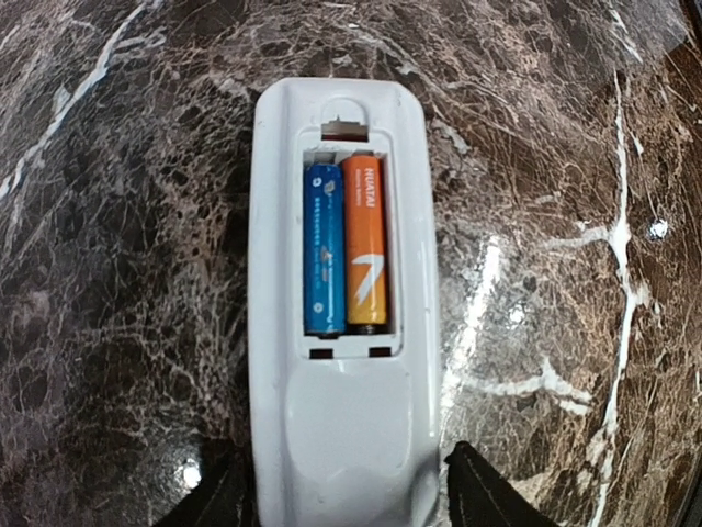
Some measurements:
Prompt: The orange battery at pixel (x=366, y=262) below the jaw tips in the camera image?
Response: no

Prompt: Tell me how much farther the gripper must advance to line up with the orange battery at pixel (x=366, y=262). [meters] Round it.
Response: 0.02 meters

